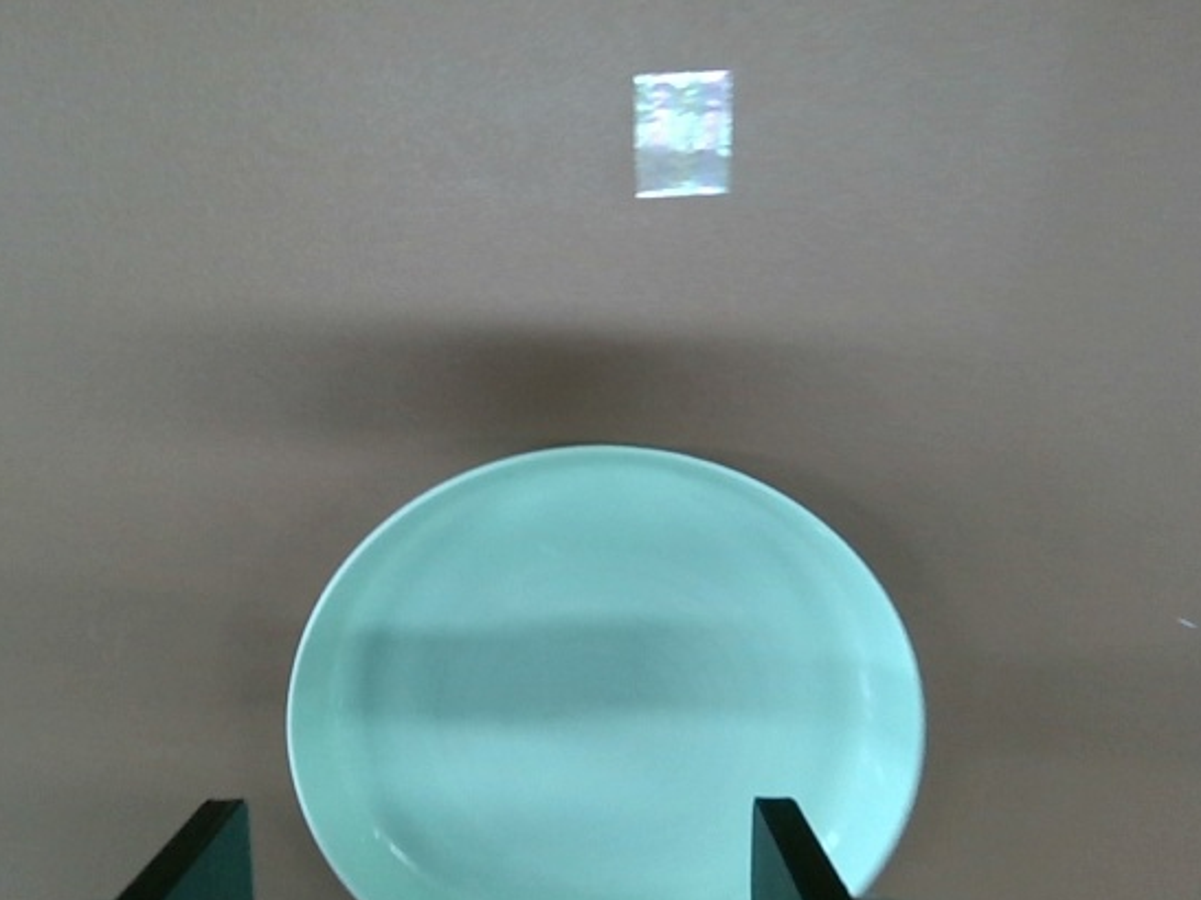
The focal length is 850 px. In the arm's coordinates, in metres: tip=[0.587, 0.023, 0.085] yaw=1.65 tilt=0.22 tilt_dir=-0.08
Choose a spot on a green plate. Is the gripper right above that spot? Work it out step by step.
Green plate: at (585, 650)
Spot straight below the gripper: (532, 610)
Offset right in the picture ≈ 0.016 m
Offset up in the picture ≈ -0.014 m
Picture right, in the arm's axes = (cos(yaw), sin(yaw)) = (cos(1.65), sin(1.65)) = (-0.079, 0.997)
Picture up, in the arm's axes = (-sin(yaw), cos(yaw)) = (-0.997, -0.079)
Move = offset right × picture right + offset up × picture up = 0.016 × (-0.079, 0.997) + (-0.014) × (-0.997, -0.079) = (0.013, 0.017) m
Target = tip + move = (0.587, 0.023) + (0.013, 0.017) = (0.600, 0.040) m
Length of the move = √(0.013² + 0.017²) = 0.021 m
Lined up (within 0.02 m)? 0.021 ≥ 0.02, so no
